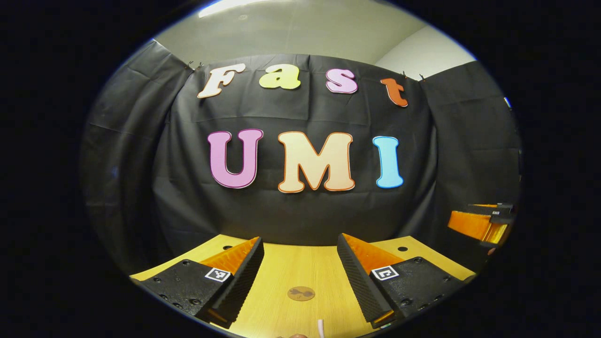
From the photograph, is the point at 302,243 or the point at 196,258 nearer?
the point at 196,258

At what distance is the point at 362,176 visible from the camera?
26.28 inches

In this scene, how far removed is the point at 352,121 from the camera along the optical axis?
0.674 m

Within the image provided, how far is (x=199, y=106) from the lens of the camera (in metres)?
0.651

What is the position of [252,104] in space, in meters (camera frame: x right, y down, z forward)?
(-0.246, -0.390, 0.668)

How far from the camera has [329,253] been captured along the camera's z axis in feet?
1.900

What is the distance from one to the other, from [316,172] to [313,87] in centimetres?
52.0

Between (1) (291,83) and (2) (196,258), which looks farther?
(1) (291,83)

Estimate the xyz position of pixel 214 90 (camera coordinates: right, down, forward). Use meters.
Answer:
(-0.512, -0.546, 0.659)

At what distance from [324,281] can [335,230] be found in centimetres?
32.9

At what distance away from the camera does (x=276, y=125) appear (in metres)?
0.666

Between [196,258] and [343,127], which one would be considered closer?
[196,258]

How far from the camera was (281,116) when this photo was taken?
66.9cm

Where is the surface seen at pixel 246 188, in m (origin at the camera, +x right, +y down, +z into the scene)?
(-0.250, 0.086, 0.661)

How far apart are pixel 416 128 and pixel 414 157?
0.197 m

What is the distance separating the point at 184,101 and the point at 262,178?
0.758 metres

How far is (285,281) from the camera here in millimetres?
372

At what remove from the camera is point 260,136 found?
0.640 metres

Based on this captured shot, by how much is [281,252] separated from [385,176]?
0.643 m

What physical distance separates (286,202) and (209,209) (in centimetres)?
41.2

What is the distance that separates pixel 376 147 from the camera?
665mm
